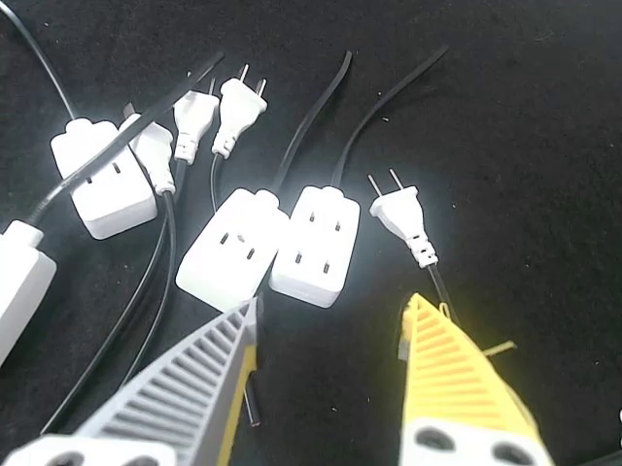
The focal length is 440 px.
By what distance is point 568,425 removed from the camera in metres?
0.19

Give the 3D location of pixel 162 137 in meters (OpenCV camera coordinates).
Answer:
(-0.066, -0.044, 0.214)

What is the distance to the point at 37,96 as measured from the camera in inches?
9.13

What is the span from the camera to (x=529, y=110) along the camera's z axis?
0.926 feet

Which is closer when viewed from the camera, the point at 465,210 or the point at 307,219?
the point at 307,219

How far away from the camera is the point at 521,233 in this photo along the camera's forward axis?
0.761ft

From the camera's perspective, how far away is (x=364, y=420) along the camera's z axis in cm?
17.6

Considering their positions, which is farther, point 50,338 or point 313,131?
point 313,131

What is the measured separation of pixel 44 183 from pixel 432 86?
226 millimetres

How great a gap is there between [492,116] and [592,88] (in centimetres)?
9.1

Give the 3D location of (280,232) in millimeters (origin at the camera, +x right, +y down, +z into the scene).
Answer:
(-8, 2, 188)

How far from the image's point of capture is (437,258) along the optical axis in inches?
8.55

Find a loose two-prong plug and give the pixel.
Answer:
[400,216]

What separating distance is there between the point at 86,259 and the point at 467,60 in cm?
26.2

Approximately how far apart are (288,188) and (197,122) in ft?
0.19

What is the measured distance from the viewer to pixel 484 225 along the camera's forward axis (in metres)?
0.23

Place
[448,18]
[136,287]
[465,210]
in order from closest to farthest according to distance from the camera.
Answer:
[136,287], [465,210], [448,18]

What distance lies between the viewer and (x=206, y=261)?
6.71 inches
